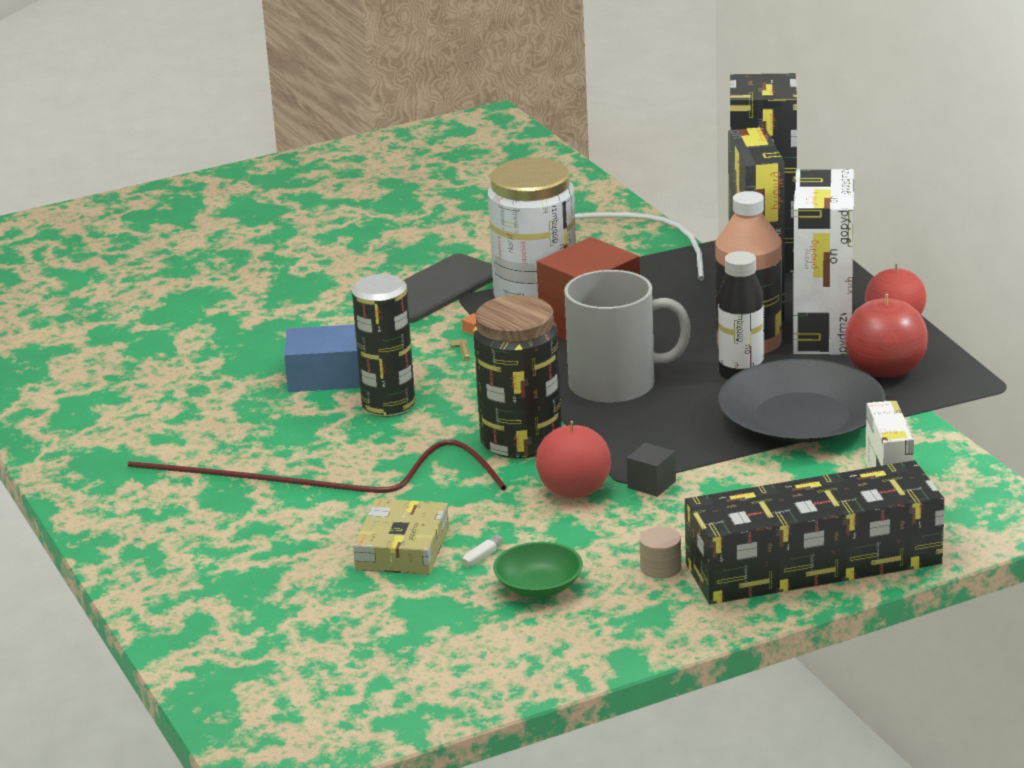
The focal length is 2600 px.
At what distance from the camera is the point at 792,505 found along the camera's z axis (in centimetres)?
223.2

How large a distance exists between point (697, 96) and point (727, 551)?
333.0 centimetres

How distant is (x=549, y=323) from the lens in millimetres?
2414

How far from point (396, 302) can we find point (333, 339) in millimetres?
140

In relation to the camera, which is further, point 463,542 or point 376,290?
point 376,290

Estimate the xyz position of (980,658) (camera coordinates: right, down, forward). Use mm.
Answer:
(567, 332, 3150)

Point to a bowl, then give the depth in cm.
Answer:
(538, 568), 228.1 cm

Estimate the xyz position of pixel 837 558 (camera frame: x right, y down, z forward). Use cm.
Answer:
(27.9, 15.0, 223.4)

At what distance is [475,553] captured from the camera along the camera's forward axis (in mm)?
2298

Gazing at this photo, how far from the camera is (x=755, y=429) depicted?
244.1 cm

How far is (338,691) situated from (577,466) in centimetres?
34.6

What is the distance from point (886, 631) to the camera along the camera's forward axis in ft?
10.994

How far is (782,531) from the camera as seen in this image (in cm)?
220.8

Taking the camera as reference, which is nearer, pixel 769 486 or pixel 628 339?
pixel 769 486

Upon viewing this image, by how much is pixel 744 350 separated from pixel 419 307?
1.235ft

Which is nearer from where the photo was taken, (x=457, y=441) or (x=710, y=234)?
(x=457, y=441)

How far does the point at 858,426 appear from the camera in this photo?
2436 millimetres

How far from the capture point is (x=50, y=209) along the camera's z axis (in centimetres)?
303.0
